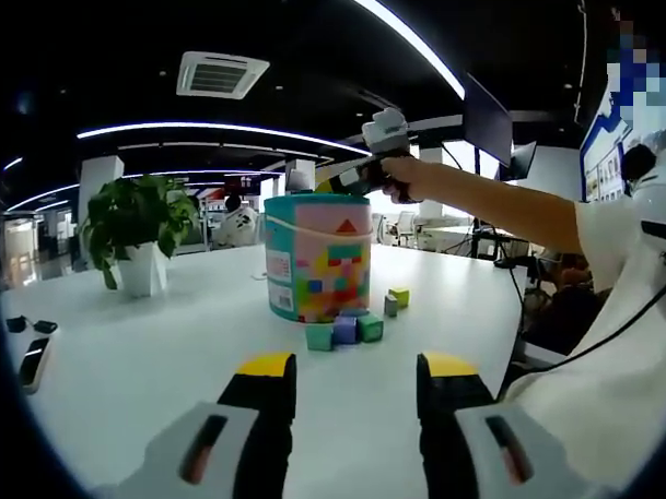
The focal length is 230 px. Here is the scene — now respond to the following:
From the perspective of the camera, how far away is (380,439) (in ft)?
0.458

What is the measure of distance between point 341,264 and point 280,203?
0.433 ft

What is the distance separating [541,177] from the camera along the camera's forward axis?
9.689 feet

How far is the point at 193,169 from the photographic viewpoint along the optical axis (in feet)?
17.867

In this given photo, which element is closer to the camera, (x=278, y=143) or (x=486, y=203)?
(x=486, y=203)

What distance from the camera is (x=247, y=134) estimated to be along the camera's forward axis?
4.533 m

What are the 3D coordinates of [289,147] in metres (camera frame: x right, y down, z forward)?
(-1.166, -2.630, 5.539)

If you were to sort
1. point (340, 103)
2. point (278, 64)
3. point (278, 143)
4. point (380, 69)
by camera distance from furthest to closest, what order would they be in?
point (278, 143) → point (340, 103) → point (380, 69) → point (278, 64)

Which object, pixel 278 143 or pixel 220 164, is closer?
pixel 278 143

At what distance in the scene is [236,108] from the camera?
3156 millimetres

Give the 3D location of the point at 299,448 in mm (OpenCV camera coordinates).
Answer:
(-31, 157, 132)

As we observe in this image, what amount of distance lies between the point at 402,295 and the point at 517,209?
0.836 feet

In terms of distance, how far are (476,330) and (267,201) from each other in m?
0.396

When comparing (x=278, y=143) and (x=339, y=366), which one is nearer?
(x=339, y=366)

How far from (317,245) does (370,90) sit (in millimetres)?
3703

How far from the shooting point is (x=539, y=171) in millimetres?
2971

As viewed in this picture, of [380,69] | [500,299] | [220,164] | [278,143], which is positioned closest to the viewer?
[500,299]

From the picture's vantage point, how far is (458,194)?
294 millimetres

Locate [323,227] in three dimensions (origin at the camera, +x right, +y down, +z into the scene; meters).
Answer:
(-0.014, -0.032, 0.334)

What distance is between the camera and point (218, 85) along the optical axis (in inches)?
74.67

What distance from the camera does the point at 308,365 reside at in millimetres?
252

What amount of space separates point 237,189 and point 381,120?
345.4 cm

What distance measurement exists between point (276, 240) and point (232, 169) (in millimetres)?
6976
